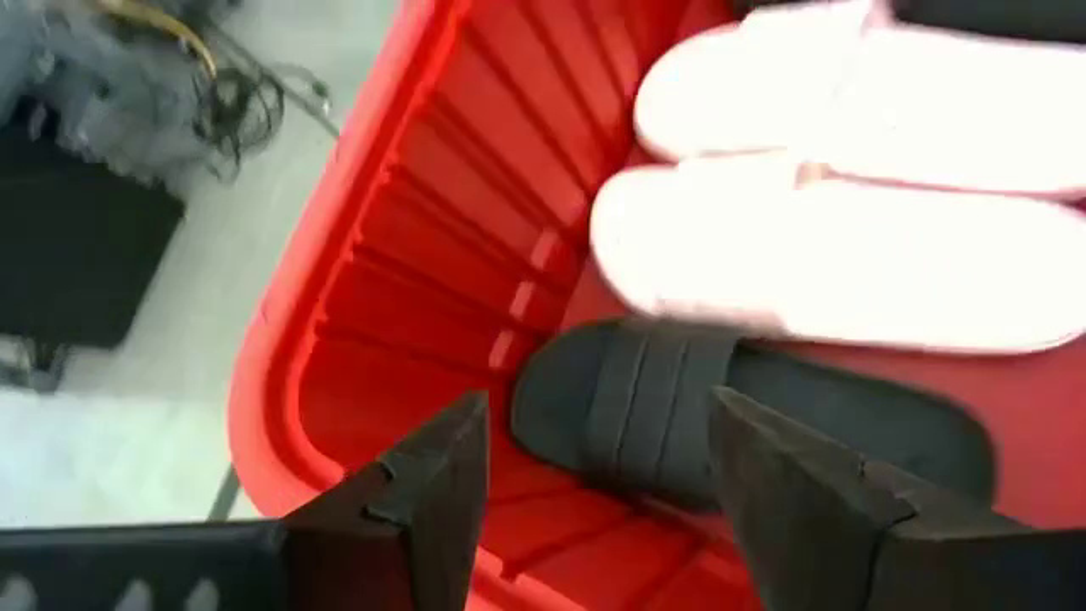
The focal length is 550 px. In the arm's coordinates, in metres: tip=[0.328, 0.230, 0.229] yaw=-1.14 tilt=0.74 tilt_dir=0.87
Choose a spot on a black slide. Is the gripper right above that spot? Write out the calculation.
Black slide: pixel (616, 382)
Where the gripper would land: (706, 454)
Offset right in the image ≈ -0.040 m
Offset up in the image ≈ 0.037 m
Image right, in the arm's axes = (cos(yaw), sin(yaw)) = (cos(-1.14), sin(-1.14)) = (0.418, -0.909)
Image up, in the arm's axes = (-sin(yaw), cos(yaw)) = (0.909, 0.418)
Move = offset right × image right + offset up × image up = -0.040 × (0.418, -0.909) + 0.037 × (0.909, 0.418) = (0.017, 0.052) m
New position = tip + move = (0.328, 0.230) + (0.017, 0.052) = (0.345, 0.282) m
Distance to move = √(0.017² + 0.052²) = 0.055 m
Lined up (within 0.02 m)? 0.055 ≥ 0.02, so no
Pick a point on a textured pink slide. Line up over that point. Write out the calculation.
Textured pink slide: pixel (842, 262)
Where the gripper would land: (706, 454)
Offset right in the image ≈ 0.076 m
Offset up in the image ≈ 0.094 m
Image right, in the arm's axes = (cos(yaw), sin(yaw)) = (cos(-1.14), sin(-1.14)) = (0.418, -0.909)
Image up, in the arm's axes = (-sin(yaw), cos(yaw)) = (0.909, 0.418)
Move = offset right × image right + offset up × image up = 0.076 × (0.418, -0.909) + 0.094 × (0.909, 0.418) = (0.117, -0.030) m
New position = tip + move = (0.328, 0.230) + (0.117, -0.030) = (0.445, 0.200) m
Distance to move = √(0.117² + (-0.030)²) = 0.121 m
Lined up to begin with (within 0.02 m)? 0.121 ≥ 0.02, so no
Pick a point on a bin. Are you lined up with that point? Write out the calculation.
Bin: pixel (435, 274)
Where the gripper would land: (706, 454)
Offset right in the image ≈ -0.100 m
Offset up in the image ≈ 0.075 m
Image right, in the arm's axes = (cos(yaw), sin(yaw)) = (cos(-1.14), sin(-1.14)) = (0.418, -0.909)
Image up, in the arm's axes = (-sin(yaw), cos(yaw)) = (0.909, 0.418)
Move = offset right × image right + offset up × image up = -0.100 × (0.418, -0.909) + 0.075 × (0.909, 0.418) = (0.026, 0.122) m
New position = tip + move = (0.328, 0.230) + (0.026, 0.122) = (0.354, 0.352) m
Distance to move = √(0.026² + 0.122²) = 0.125 m
Lined up (within 0.02 m)? 0.125 ≥ 0.02, so no
